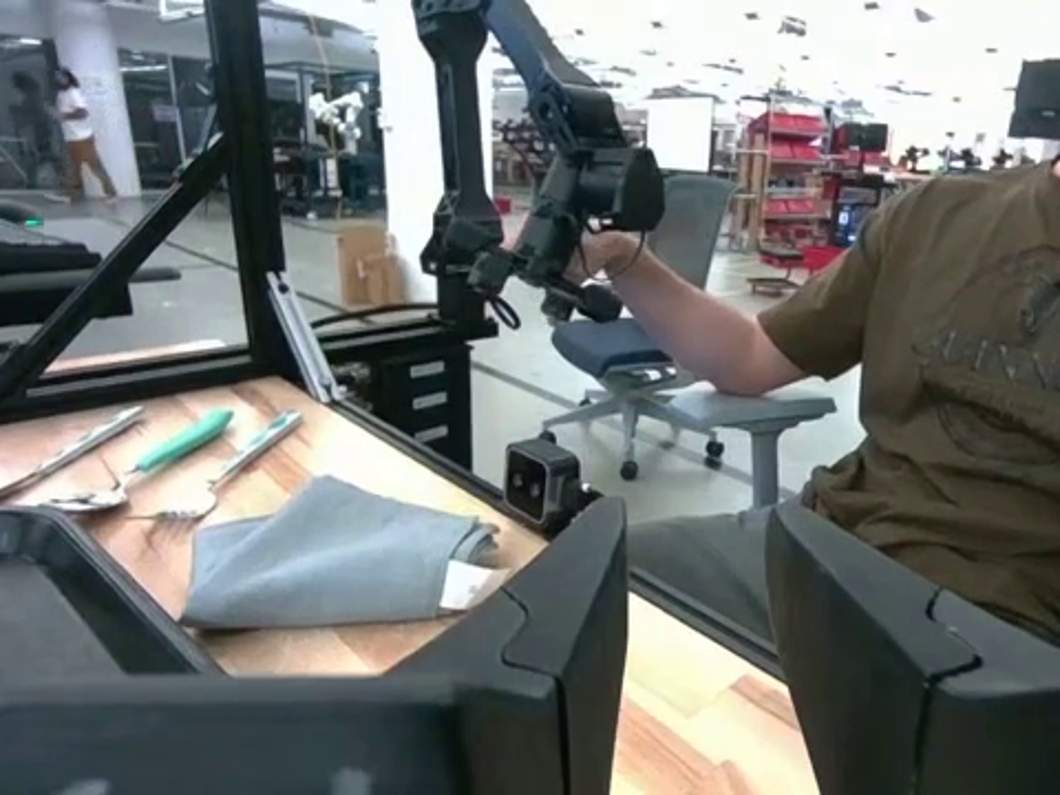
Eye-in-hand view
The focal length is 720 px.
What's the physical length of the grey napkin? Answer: 17.5 centimetres.
